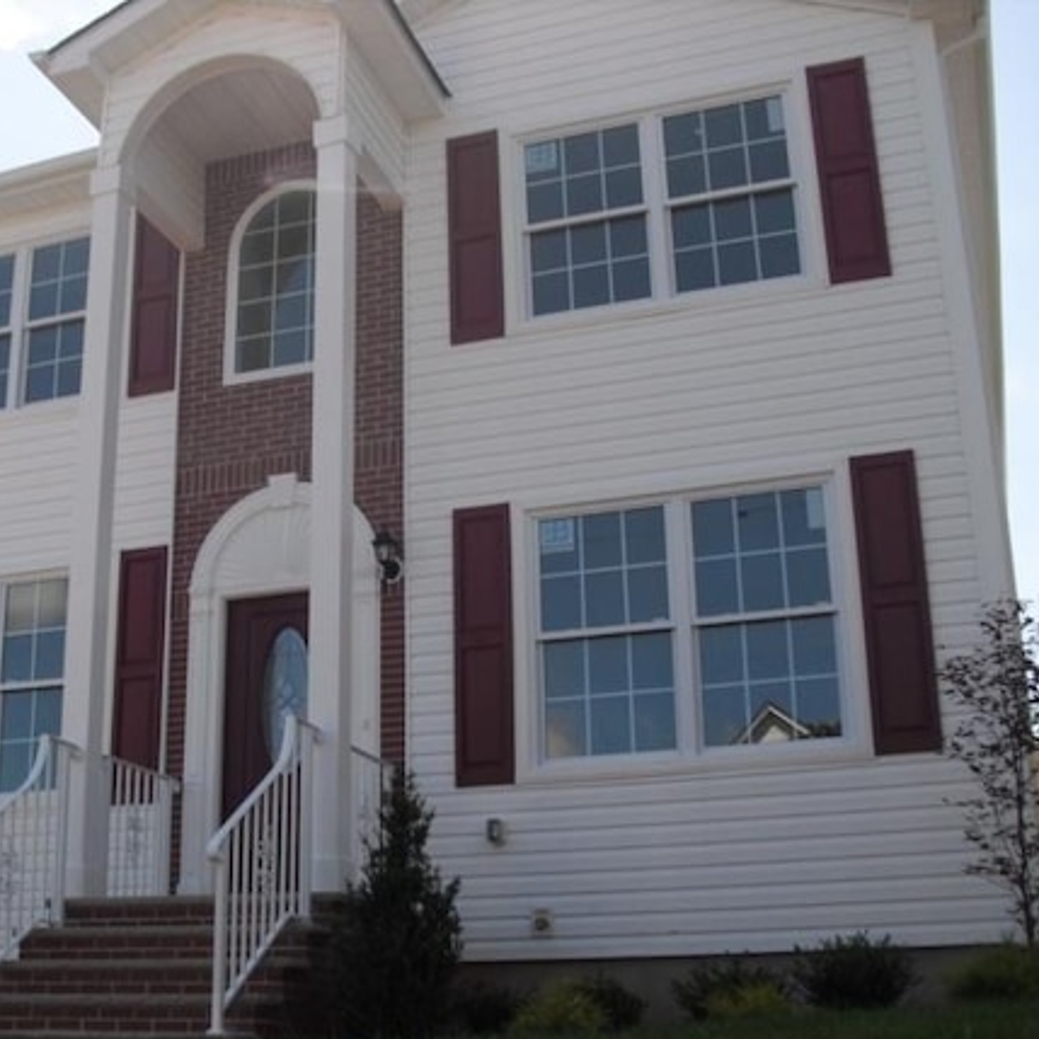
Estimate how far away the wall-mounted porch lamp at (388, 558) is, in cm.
1039.1
